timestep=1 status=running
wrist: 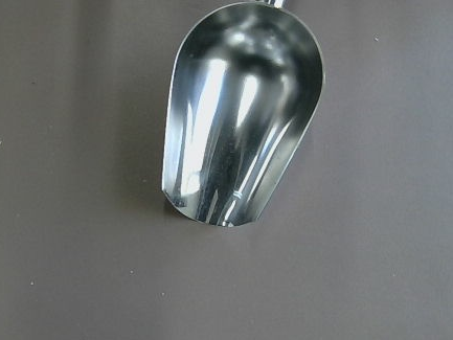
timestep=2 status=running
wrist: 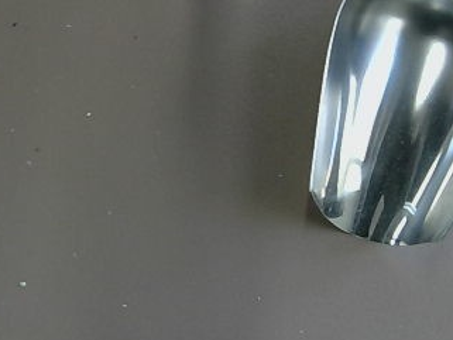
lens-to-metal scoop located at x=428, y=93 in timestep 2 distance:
31.4 centimetres
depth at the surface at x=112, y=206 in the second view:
34.8 centimetres
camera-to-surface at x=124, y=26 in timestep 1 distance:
35.6 centimetres
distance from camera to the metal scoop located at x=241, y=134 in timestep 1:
32.2 centimetres
